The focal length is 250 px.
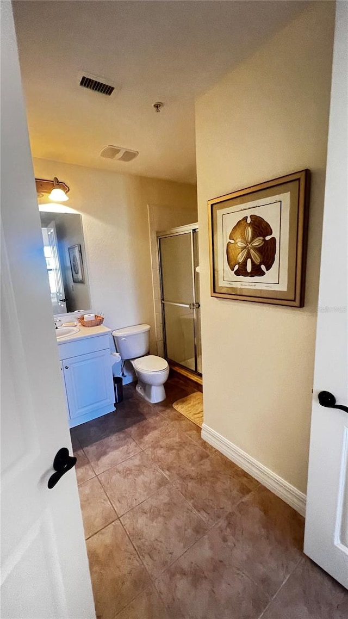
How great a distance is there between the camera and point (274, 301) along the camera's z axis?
1.35m

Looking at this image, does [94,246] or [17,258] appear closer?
[17,258]

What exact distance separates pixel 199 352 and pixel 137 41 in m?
2.60

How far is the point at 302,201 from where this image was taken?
1158 mm

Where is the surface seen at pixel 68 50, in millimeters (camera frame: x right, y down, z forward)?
(-487, -1198, 1177)

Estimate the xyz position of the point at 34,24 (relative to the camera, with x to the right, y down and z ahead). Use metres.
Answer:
(-0.57, -1.17, 1.04)

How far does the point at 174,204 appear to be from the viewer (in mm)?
3119

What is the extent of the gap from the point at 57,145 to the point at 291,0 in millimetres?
1740

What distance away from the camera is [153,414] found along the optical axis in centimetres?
243

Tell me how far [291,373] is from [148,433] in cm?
136

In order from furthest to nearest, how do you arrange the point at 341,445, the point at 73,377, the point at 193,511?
1. the point at 73,377
2. the point at 193,511
3. the point at 341,445

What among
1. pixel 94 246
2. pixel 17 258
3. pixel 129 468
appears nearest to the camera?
pixel 17 258

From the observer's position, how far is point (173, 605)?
108cm

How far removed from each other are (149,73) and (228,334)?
1.53 m

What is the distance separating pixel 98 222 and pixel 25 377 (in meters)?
2.30

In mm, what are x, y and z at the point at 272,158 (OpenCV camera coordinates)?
(497, -767, 1287)

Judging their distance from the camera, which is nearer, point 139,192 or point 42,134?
point 42,134

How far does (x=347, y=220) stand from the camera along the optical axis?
0.87 metres

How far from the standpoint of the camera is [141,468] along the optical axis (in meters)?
1.80

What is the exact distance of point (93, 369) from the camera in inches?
90.8

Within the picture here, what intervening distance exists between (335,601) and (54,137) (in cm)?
310

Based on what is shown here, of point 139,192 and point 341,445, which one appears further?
point 139,192

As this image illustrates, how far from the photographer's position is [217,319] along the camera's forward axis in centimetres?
175
